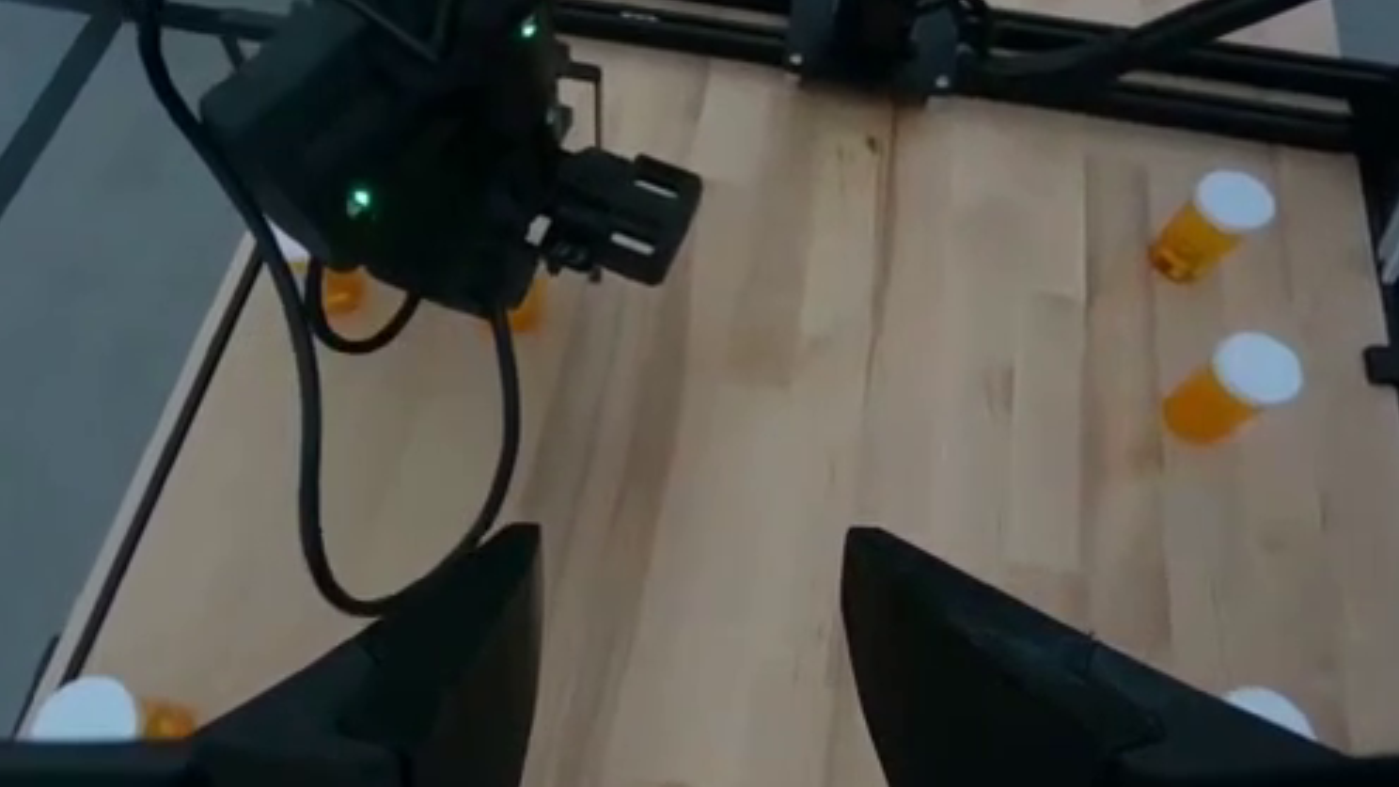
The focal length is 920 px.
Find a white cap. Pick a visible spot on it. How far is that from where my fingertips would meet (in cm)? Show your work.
Where the fingertips would meet: at (711, 578), depth ≈ 11.0 cm
White cap: at (1256, 365), depth ≈ 50.8 cm
Forward = object depth - fingertip depth = 50.8 - 11.0 = 39.8 cm
Right of the fingertips ≈ 34.4 cm
Down from the fingertips ≈ -4.9 cm
Distance = √(forward² + right² + down²) = √(39.8² + 34.4² + (-4.9)²) = 52.8 cm
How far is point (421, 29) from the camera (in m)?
0.279
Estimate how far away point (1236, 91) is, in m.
0.667
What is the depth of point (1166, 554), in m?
0.532
